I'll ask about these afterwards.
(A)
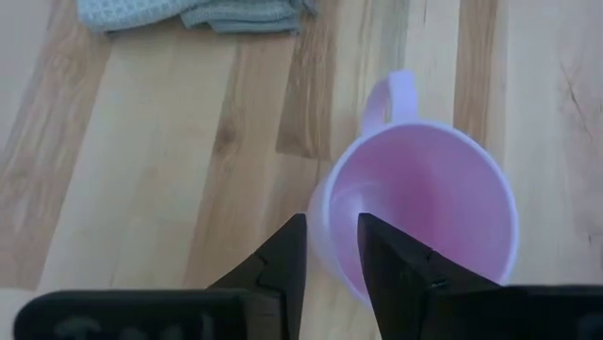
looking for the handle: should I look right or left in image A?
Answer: right
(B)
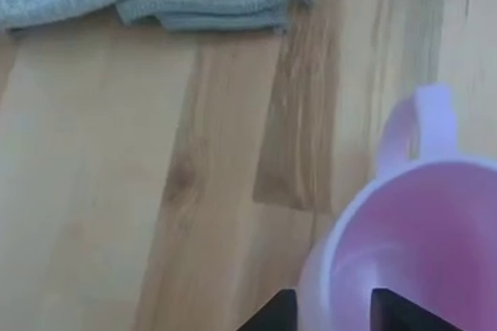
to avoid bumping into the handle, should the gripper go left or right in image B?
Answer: left
